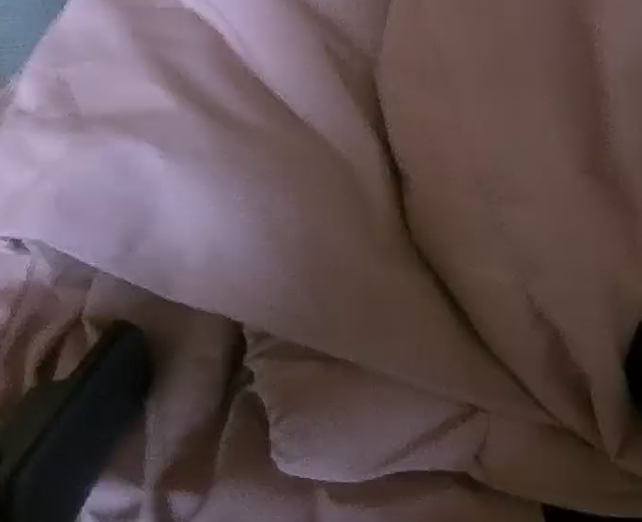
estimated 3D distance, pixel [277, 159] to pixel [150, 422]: 5.8cm
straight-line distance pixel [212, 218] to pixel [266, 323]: 2.0cm
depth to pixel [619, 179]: 9.1cm
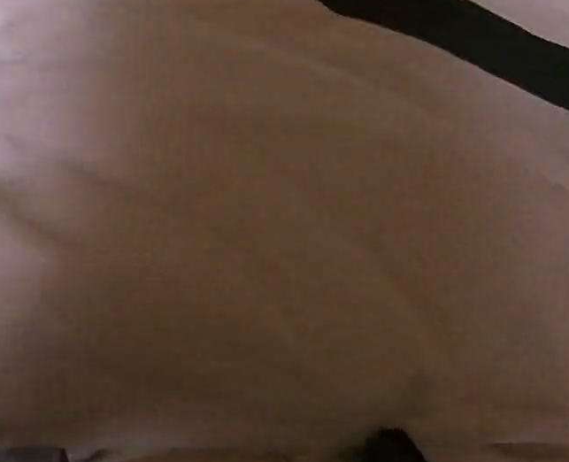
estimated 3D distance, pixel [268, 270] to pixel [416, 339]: 3.4cm
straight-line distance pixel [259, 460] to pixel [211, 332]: 2.7cm
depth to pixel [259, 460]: 9.7cm
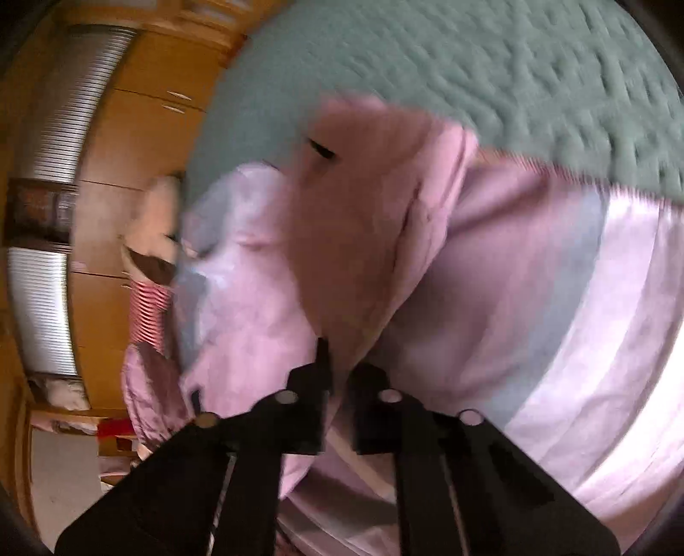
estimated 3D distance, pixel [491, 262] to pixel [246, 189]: 25.4cm
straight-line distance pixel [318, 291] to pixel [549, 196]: 12.8cm
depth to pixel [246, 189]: 26.7cm
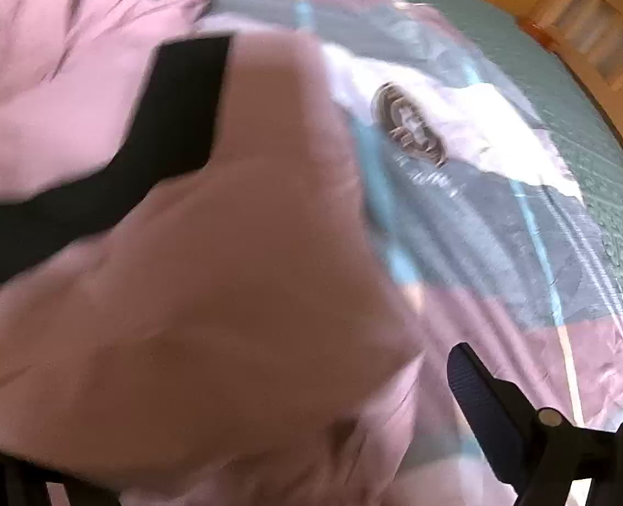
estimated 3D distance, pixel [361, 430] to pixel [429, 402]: 3.4cm
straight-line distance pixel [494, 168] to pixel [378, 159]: 10.6cm
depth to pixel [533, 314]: 16.3cm
